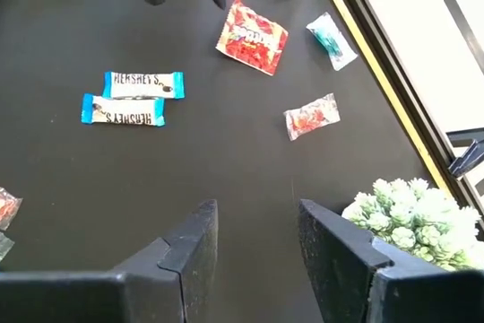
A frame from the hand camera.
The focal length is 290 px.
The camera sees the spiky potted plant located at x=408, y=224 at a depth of twenty-nine centimetres.
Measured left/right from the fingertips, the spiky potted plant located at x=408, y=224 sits seventeen centimetres to the right.
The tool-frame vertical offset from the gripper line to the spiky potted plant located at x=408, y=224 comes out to eleven centimetres down.
